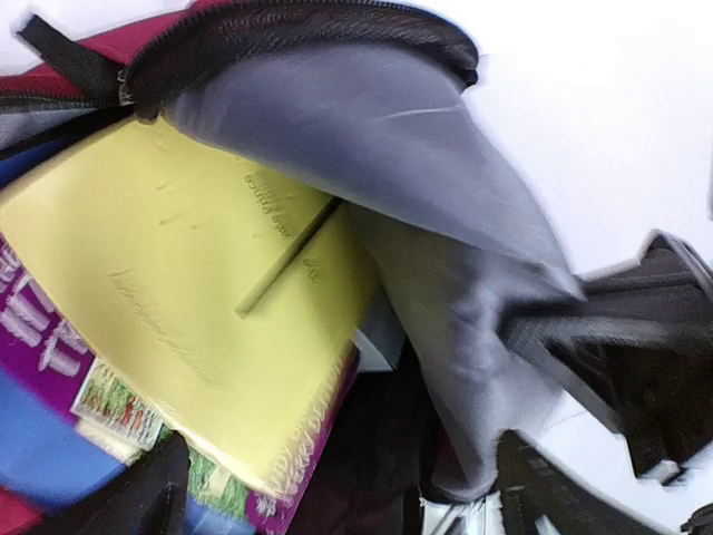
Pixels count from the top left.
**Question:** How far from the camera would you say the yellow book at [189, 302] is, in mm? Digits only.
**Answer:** 136

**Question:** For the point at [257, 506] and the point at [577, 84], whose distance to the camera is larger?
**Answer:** point at [577, 84]

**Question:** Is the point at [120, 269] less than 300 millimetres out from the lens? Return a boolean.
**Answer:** true

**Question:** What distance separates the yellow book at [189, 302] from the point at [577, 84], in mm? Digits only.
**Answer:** 668

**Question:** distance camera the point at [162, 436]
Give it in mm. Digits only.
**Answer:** 133

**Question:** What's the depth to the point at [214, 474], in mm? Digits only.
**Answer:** 147

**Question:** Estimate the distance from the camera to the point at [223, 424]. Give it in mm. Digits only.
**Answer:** 138

